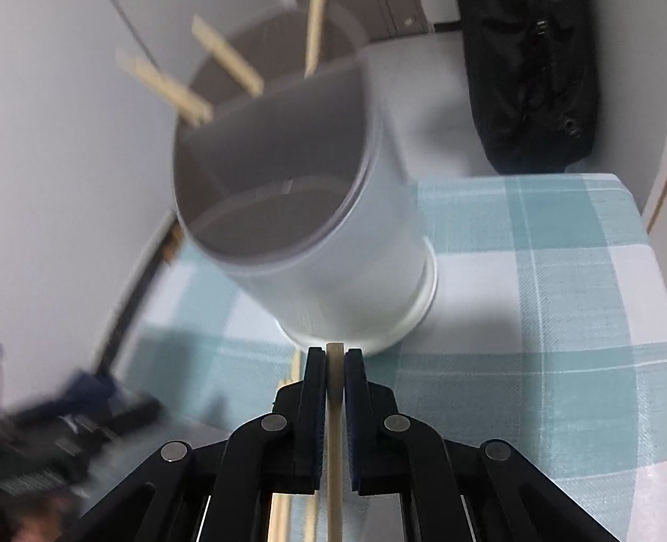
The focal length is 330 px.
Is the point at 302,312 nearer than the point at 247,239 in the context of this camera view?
No

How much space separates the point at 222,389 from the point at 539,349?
0.214m

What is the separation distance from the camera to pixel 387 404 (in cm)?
9.0

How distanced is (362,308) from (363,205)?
2.43 inches

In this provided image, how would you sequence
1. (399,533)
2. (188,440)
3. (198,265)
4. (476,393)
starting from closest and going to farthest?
(399,533) < (476,393) < (188,440) < (198,265)

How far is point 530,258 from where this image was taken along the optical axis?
0.633ft

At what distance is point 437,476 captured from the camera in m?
0.058

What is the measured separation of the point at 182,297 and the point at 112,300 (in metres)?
0.898

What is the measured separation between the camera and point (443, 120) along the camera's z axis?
104.7 centimetres

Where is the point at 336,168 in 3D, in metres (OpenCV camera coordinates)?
(0.001, -0.052, 0.159)

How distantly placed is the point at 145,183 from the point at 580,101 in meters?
1.273

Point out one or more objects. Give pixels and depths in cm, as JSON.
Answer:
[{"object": "wooden chopstick", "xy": [335, 436], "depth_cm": 11.1}, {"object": "black bag", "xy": [526, 38], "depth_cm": 22.7}]

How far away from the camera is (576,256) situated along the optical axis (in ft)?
0.581

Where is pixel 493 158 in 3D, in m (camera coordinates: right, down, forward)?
(0.229, -0.162, 0.408)

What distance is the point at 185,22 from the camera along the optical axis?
107.7 cm

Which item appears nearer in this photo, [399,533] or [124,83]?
[399,533]

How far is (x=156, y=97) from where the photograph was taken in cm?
103.4

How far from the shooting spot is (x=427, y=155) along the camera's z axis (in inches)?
37.59
